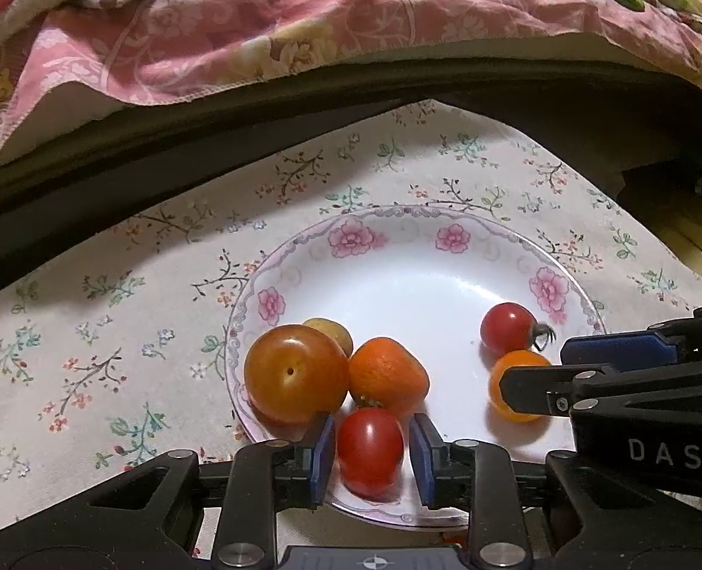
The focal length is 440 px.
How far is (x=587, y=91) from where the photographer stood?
45.7 cm

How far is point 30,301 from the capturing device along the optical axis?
255 mm

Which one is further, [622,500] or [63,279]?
[63,279]

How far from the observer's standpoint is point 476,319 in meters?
0.23

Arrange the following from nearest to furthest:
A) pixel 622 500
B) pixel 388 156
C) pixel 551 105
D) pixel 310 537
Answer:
pixel 622 500, pixel 310 537, pixel 388 156, pixel 551 105

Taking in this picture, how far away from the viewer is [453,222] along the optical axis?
258 mm

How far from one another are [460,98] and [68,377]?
0.38 metres

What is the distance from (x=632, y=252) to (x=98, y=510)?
34.2cm

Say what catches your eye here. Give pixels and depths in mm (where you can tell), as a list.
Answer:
- orange [522,357]
- red tomato [369,451]: 155 mm
- plate [399,241]: 262 mm

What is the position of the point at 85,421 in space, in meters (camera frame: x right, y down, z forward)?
(-0.141, 0.068, 0.195)

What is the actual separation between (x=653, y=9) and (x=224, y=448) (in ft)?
2.59

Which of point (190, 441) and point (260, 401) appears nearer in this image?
point (260, 401)

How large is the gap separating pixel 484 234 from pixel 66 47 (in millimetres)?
290

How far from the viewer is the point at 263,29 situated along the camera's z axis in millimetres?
274

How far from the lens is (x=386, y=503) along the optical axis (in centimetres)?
15.0

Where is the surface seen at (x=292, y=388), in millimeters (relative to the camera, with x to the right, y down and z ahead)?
(-22, 38, 163)

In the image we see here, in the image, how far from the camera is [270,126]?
31.6 centimetres

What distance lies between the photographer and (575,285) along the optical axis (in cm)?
21.7
